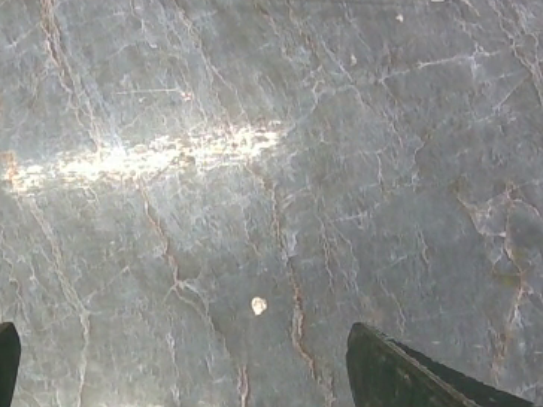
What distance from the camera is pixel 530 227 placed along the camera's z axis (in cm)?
24.6

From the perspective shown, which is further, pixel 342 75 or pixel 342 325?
pixel 342 75

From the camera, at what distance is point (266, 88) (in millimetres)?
261

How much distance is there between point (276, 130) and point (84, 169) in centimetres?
8.7

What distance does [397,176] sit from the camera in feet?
0.826

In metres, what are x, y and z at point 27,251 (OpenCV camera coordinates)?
(-0.110, 0.021, 0.252)

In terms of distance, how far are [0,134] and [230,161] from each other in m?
0.109

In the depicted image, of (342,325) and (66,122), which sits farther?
(66,122)

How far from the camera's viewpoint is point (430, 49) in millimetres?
262

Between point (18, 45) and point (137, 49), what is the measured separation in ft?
0.194

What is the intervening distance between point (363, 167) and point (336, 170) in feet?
0.036

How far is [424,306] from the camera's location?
24.1cm

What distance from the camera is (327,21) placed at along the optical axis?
0.266m

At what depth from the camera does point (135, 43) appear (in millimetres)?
268

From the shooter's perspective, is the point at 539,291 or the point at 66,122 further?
the point at 66,122

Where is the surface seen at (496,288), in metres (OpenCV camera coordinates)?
(0.088, 0.034, 0.242)

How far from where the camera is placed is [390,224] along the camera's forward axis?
0.814ft

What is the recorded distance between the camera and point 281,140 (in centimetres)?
25.7

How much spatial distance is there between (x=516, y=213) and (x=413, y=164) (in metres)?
0.044

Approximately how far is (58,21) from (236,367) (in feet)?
0.588

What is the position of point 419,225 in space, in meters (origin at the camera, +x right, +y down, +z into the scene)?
(0.059, 0.010, 0.248)
